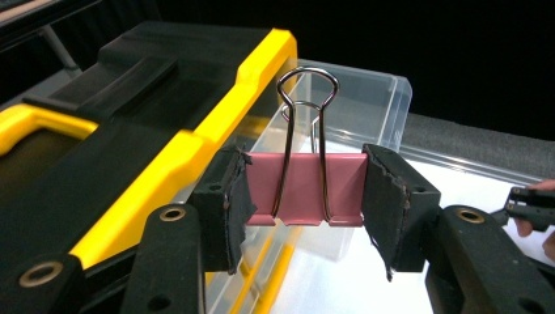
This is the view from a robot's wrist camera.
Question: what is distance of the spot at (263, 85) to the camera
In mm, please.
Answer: 197

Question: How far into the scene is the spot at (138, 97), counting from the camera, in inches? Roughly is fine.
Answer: 7

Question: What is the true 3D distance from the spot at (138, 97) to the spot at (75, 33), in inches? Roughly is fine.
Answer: 70

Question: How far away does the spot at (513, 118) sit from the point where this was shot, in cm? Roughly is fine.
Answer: 114

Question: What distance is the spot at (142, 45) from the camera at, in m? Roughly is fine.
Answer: 0.23

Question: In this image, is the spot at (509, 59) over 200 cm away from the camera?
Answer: no

